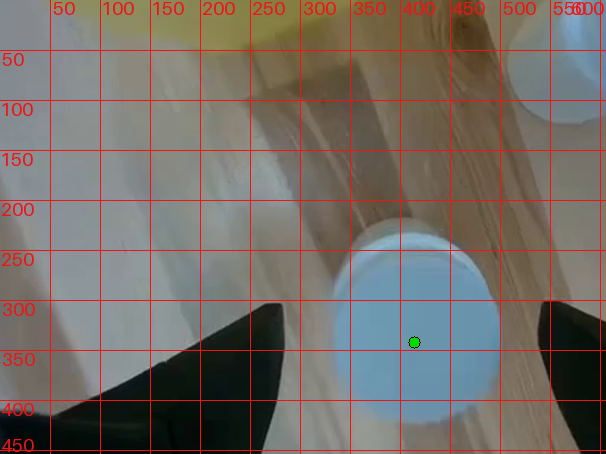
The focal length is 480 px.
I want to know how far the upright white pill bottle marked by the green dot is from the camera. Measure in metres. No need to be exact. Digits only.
0.10
